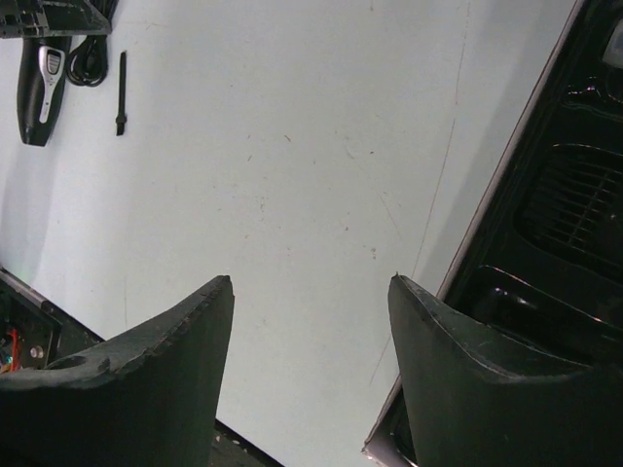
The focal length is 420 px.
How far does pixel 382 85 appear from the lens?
0.286 meters

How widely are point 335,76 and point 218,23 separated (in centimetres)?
12.4

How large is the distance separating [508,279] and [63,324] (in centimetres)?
44.8

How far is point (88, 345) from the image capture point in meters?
0.433

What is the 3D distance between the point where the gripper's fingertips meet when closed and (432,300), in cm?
4.9

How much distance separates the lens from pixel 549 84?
0.192 m

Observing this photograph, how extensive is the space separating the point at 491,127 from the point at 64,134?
42.5 centimetres

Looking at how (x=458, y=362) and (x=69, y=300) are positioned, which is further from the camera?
(x=69, y=300)

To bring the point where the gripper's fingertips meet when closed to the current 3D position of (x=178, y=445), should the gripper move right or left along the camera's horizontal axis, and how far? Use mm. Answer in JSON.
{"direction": "left", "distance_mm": 27}

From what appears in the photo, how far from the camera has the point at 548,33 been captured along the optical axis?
240 millimetres

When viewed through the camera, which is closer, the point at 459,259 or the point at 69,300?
the point at 459,259

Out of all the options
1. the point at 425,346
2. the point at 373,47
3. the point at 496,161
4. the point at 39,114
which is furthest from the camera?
the point at 39,114

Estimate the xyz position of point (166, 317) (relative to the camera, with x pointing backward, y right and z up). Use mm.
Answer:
(-101, -35, -20)

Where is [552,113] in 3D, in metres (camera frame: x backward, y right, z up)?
(-0.192, 0.112, 0.056)

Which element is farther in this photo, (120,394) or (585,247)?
(585,247)

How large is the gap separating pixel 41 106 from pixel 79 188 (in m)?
0.091

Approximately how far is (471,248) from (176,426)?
168mm

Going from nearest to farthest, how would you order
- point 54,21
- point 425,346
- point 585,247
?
point 425,346 → point 585,247 → point 54,21

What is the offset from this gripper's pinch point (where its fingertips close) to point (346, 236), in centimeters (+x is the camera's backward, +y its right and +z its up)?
(-15.0, 2.5, 1.5)

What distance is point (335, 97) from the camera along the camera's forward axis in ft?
0.992

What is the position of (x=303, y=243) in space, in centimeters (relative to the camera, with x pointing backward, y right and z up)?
(-31.5, -0.6, -0.8)

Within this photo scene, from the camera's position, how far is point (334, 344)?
305mm

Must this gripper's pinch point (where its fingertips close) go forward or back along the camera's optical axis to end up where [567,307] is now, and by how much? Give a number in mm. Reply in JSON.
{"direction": "forward", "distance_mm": 44}

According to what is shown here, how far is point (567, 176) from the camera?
7.60 inches

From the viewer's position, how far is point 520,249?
7.93 inches

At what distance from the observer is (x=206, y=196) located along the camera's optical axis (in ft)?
1.176

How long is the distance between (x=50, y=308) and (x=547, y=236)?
491 mm
